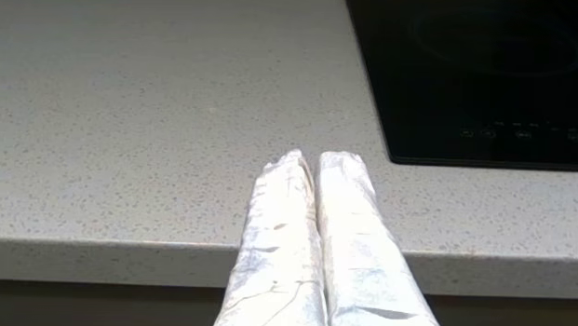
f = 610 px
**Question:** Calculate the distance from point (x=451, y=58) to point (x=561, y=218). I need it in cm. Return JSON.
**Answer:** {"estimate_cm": 26.7}

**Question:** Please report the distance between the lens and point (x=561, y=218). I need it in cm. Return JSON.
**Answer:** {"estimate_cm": 46.3}

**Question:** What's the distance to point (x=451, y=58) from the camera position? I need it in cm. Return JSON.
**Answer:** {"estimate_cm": 67.9}

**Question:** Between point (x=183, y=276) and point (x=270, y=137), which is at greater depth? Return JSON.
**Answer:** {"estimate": "point (x=270, y=137)"}

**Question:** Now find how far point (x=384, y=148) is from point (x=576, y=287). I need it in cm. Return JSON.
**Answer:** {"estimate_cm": 18.4}

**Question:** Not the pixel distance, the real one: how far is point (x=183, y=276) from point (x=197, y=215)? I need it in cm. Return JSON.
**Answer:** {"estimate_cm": 4.5}

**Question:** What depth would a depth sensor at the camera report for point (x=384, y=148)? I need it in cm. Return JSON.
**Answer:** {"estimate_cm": 53.0}

